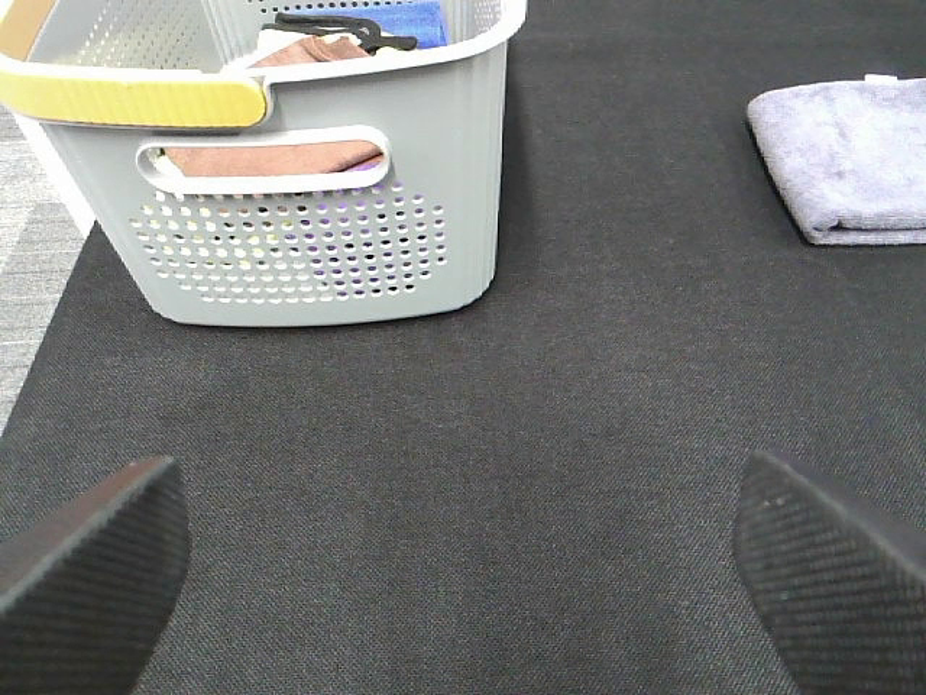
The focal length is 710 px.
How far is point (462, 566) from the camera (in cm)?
35.0
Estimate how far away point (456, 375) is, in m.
0.421
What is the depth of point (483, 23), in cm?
43.3
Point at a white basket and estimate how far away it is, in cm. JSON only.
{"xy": [394, 239], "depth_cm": 38.5}
